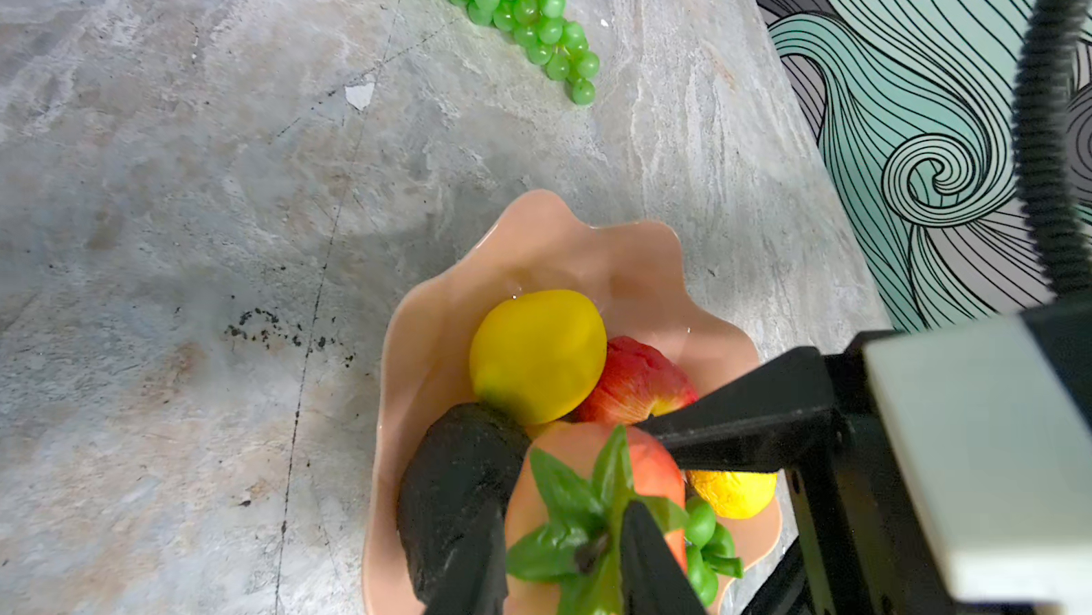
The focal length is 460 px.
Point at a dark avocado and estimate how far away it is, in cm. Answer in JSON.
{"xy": [463, 471], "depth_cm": 17.0}
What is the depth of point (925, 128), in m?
0.579
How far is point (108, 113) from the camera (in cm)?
21.3
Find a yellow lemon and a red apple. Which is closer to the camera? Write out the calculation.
Yellow lemon: pixel (541, 339), depth ≈ 21.9 cm
Red apple: pixel (642, 388), depth ≈ 24.5 cm
Comparison: 21.9 < 24.5
Closer to the camera: yellow lemon
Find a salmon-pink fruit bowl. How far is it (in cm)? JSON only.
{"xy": [541, 250], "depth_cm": 27.0}
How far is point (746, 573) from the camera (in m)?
0.348
